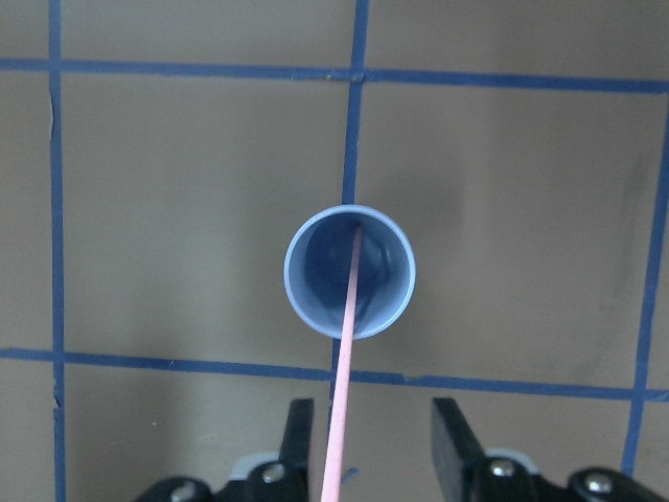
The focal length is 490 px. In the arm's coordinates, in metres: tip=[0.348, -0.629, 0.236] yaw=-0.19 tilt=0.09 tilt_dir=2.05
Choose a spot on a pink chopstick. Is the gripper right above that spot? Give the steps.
Pink chopstick: at (350, 304)
Going straight down, the gripper lands at: (369, 337)
Gap right in the picture ≈ -0.012 m
Gap up in the picture ≈ 0.017 m
Picture right, in the arm's axes = (cos(yaw), sin(yaw)) = (cos(-0.19), sin(-0.19)) = (0.982, -0.189)
Picture up, in the arm's axes = (-sin(yaw), cos(yaw)) = (0.189, 0.982)
Move = gap right × picture right + gap up × picture up = -0.012 × (0.982, -0.189) + 0.017 × (0.189, 0.982) = (-0.009, 0.019) m
Goal = tip + move = (0.348, -0.629) + (-0.009, 0.019) = (0.339, -0.610) m
Distance to move = √((-0.009)² + 0.019²) = 0.021 m
Lined up (within 0.02 m)? 0.021 ≥ 0.02, so no
